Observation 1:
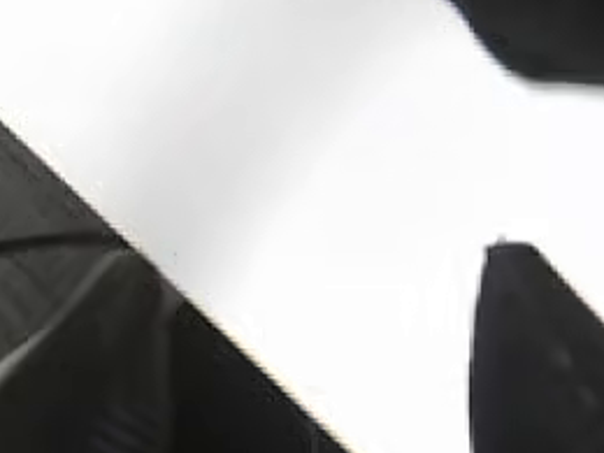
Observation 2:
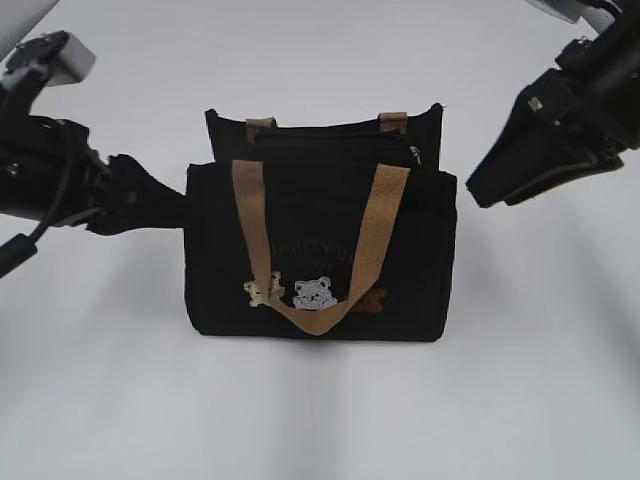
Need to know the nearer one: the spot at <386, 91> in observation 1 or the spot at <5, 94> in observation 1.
spot at <386, 91> in observation 1
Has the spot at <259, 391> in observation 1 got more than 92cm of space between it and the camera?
no
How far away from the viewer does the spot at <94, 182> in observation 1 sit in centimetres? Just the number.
43.5
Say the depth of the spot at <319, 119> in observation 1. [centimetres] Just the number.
37.4
